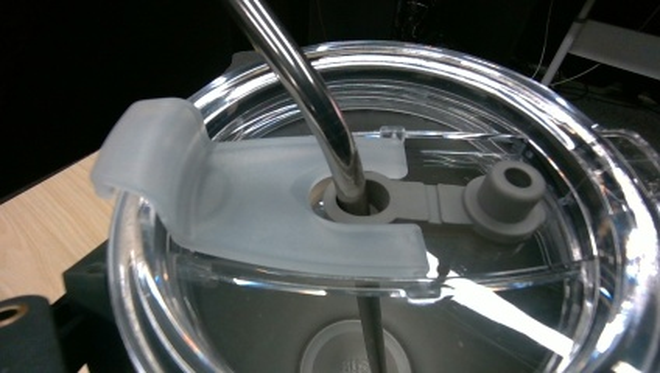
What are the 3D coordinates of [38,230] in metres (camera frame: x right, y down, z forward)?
(-0.353, 0.053, 0.407)

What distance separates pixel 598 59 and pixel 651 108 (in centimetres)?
46.2

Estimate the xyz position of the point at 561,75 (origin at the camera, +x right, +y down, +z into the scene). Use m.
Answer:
(1.143, -0.552, 1.647)

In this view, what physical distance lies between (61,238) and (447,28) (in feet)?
6.089

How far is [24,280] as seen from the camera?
14.39 inches

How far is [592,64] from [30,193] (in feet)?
7.026

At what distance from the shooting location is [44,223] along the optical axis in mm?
413

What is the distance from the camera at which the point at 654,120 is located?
1.526 m

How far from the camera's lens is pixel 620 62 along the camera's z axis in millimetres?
1383

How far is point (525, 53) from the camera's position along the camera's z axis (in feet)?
5.610

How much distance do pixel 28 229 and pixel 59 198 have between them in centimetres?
4.9

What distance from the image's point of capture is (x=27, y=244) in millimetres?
395

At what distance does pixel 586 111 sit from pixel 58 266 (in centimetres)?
196.4

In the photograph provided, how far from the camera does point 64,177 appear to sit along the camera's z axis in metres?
0.461

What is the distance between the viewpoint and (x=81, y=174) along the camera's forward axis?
18.31 inches

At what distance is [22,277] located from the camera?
368 millimetres

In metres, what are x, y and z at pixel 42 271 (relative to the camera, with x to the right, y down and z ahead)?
(-0.317, 0.093, 0.372)
